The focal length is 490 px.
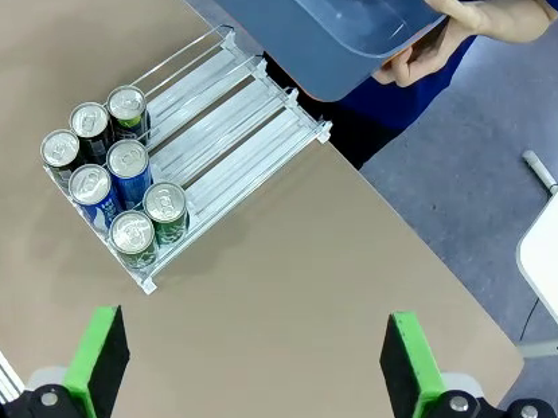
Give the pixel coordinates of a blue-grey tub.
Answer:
(261, 2)

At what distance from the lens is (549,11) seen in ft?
1.812

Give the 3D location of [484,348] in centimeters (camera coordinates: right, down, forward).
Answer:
(33.6, 22.8, 71.8)

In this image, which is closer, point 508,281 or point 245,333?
point 245,333

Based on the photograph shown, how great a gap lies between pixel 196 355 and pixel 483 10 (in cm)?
57.3

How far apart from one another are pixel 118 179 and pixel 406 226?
0.448 metres

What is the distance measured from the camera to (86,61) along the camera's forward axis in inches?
29.30

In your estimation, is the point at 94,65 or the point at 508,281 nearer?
the point at 94,65

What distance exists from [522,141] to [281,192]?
1727mm

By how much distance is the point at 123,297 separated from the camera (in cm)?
64.4

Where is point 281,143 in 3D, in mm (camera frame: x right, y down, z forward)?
(5, -103, 754)

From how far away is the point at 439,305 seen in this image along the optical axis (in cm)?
72.4

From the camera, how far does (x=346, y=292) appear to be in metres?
0.705

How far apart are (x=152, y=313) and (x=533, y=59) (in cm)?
235.2

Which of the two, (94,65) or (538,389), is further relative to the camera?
(538,389)

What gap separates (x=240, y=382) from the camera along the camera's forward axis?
63.8 centimetres

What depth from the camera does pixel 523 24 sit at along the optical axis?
0.533 metres

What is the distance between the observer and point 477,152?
1.947 m
